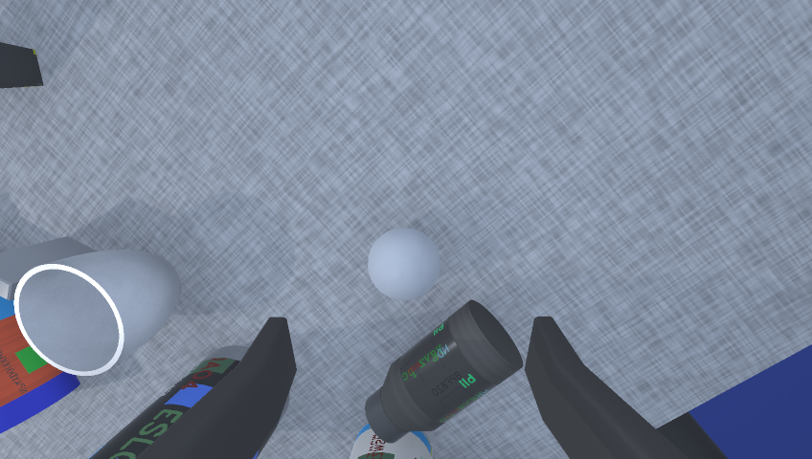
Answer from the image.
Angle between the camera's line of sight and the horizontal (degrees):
74
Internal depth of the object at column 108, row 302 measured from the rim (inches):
2
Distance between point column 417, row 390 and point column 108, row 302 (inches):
7
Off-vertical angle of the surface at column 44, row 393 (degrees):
10
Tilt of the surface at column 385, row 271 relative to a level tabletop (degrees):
22
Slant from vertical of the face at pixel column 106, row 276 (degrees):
1
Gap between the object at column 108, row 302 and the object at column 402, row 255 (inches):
5
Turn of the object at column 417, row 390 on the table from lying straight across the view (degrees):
45
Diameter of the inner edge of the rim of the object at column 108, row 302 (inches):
2
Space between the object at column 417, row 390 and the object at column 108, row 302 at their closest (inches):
5
